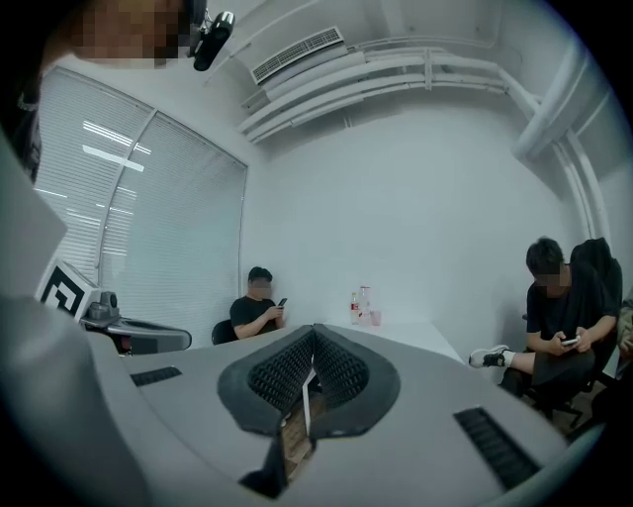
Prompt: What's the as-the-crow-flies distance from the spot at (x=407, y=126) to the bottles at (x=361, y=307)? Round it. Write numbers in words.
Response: One hundred sixty-seven centimetres.

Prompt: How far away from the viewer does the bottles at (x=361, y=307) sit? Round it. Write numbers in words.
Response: One hundred two centimetres.

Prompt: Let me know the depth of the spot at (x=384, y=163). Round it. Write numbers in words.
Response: One hundred eleven centimetres.

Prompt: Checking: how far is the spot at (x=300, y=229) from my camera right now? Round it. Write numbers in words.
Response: One hundred forty-one centimetres.

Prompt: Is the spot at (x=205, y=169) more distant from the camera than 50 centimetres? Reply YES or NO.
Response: YES.

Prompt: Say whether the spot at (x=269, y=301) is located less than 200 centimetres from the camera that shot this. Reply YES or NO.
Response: YES.

